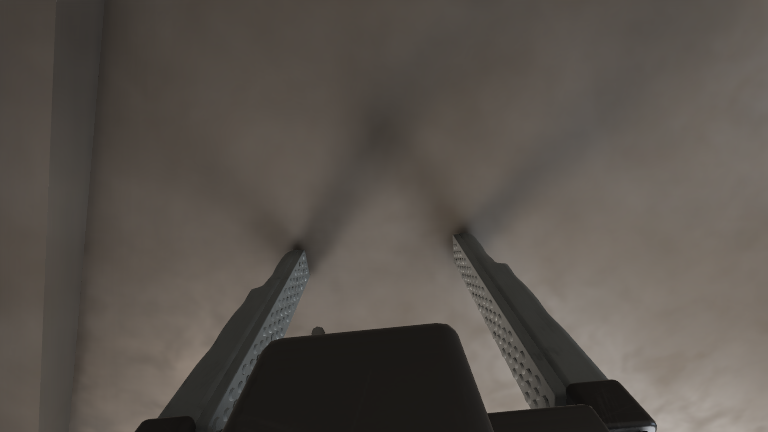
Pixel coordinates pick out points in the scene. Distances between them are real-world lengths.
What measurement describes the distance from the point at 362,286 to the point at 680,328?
0.652ft

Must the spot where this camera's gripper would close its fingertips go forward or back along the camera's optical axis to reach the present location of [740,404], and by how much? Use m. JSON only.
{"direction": "forward", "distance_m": 0.041}

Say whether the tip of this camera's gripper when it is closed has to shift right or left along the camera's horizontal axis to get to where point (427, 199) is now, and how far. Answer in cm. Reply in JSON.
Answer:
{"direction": "right", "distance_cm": 2.5}

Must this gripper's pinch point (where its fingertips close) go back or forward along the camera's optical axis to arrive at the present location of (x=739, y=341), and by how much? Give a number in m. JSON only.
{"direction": "forward", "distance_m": 0.024}

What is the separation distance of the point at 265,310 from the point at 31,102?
127 mm

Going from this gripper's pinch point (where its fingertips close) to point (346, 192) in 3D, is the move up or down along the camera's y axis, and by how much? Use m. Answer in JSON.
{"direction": "up", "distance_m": 0.034}

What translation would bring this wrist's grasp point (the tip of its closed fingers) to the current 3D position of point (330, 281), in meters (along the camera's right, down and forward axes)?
(-0.028, 0.015, 0.005)

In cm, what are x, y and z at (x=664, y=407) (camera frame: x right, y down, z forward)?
(19.3, 13.2, 20.7)

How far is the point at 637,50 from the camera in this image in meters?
0.138

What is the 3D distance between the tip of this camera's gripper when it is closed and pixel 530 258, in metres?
0.085

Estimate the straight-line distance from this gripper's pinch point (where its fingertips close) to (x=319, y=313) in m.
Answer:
0.052

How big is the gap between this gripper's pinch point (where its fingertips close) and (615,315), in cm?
14.9

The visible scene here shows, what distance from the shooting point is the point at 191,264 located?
0.167 meters

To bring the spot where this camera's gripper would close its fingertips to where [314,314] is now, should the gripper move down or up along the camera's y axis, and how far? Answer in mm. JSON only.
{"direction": "down", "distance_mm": 36}

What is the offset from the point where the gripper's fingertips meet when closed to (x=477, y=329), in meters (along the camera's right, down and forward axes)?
(0.059, 0.047, 0.017)

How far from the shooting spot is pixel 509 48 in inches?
5.37

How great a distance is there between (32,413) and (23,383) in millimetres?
22

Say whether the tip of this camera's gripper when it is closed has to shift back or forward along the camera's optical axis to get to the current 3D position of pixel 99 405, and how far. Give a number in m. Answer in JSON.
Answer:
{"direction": "forward", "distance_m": 0.030}

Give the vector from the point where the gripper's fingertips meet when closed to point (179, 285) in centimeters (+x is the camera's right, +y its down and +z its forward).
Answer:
(-11.4, 1.7, 0.3)

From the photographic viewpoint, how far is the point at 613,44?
13.7cm
